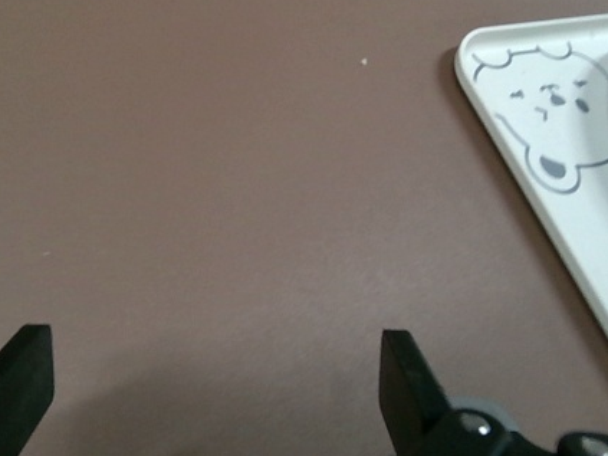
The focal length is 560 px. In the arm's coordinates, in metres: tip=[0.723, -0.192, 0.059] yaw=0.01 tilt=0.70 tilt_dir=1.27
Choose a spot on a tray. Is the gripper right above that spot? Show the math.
Tray: pixel (594, 229)
Spot straight below the gripper: (187, 394)
Offset right in the picture ≈ 0.222 m
Offset up in the picture ≈ 0.090 m
Picture right, in the arm's axes = (cos(yaw), sin(yaw)) = (cos(0.01), sin(0.01)) = (1.000, 0.010)
Picture up, in the arm's axes = (-sin(yaw), cos(yaw)) = (-0.010, 1.000)
Move = offset right × picture right + offset up × picture up = 0.222 × (1.000, 0.010) + 0.090 × (-0.010, 1.000) = (0.221, 0.092) m
Target = tip + move = (0.723, -0.192) + (0.221, 0.092) = (0.944, -0.100) m
Length of the move = √(0.221² + 0.092²) = 0.239 m
Lined up (within 0.02 m)? 0.239 ≥ 0.02, so no
